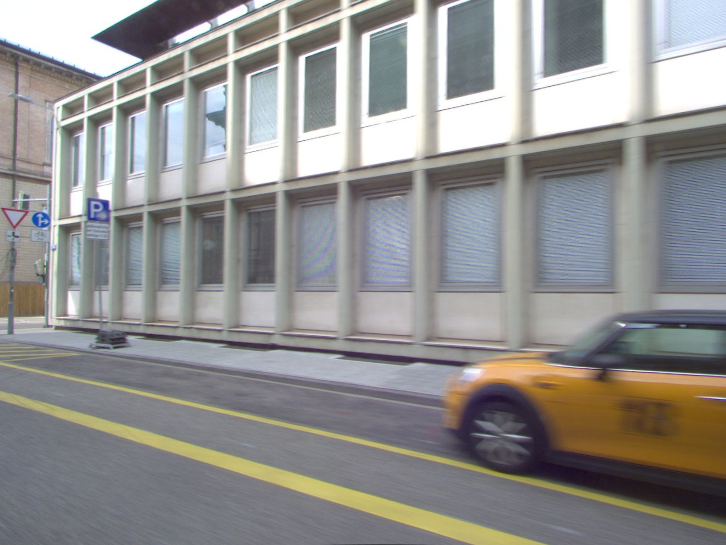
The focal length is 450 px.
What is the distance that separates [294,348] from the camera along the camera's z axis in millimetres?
11202

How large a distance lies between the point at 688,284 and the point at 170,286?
44.2 feet

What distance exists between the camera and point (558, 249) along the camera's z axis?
8.07m

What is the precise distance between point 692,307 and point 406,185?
568cm

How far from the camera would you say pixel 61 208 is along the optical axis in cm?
1777

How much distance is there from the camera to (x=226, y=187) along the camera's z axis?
1304 cm

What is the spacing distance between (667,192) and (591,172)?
1232 mm

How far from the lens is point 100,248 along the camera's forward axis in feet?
55.3

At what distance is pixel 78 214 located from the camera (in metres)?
17.7

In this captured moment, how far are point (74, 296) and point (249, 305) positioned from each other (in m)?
9.62

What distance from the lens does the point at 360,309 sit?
10329mm

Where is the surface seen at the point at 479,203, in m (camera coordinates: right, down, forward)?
(2.36, -1.34, 8.94)

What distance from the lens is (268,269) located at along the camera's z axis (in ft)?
52.8

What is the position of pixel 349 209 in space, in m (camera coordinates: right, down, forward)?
(-0.31, -1.40, 10.36)

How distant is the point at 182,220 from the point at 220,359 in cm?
549

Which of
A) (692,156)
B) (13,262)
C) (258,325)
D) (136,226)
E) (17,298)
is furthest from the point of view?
(13,262)

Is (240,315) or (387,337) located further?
(240,315)

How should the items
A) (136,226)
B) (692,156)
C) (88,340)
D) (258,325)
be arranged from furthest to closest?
(136,226)
(88,340)
(258,325)
(692,156)

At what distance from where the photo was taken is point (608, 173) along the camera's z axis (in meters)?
7.68

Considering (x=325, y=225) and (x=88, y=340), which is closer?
(x=325, y=225)

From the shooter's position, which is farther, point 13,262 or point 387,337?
point 13,262

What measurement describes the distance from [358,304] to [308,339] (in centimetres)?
147

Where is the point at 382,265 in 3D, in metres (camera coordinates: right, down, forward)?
(0.45, -0.16, 10.12)
